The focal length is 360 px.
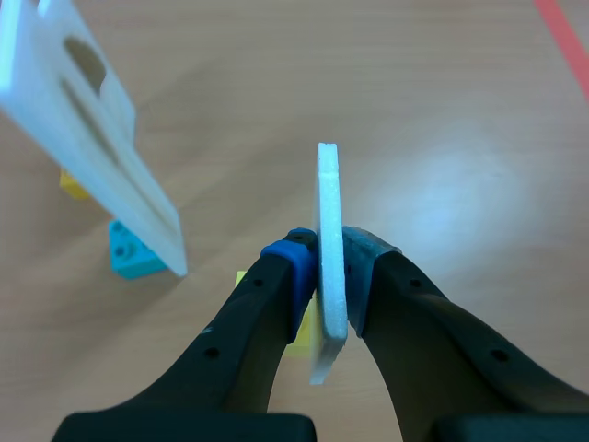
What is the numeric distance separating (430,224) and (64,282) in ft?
0.748

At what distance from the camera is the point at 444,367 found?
0.234 feet

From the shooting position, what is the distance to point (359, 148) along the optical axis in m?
0.251

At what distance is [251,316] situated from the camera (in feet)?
0.256

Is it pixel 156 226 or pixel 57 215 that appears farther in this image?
pixel 57 215

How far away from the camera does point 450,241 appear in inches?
8.77

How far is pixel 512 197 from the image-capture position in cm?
23.4

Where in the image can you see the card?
[329, 197]

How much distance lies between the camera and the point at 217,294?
21.3 centimetres

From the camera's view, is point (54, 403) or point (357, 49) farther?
point (357, 49)

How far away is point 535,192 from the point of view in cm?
23.5

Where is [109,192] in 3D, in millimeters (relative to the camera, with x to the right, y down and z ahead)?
(-72, -13, 138)

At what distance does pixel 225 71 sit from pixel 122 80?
81 millimetres

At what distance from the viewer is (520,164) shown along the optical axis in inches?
9.59

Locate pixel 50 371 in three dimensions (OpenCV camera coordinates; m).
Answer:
(-0.137, 0.079, 0.198)

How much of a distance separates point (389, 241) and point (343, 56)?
159mm

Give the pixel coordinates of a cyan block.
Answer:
(132, 253)

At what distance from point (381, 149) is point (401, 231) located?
0.062 meters

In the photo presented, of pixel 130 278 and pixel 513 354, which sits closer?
pixel 513 354
